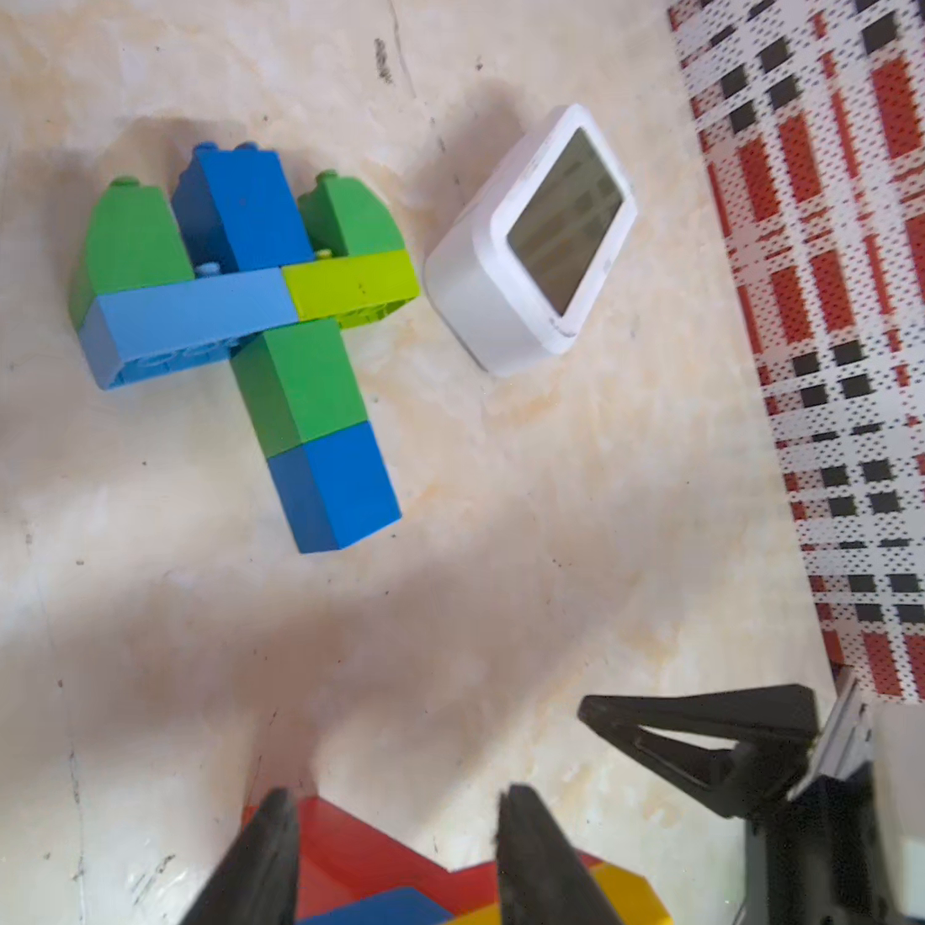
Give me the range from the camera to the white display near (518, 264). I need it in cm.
26.2
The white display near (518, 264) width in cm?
7.9
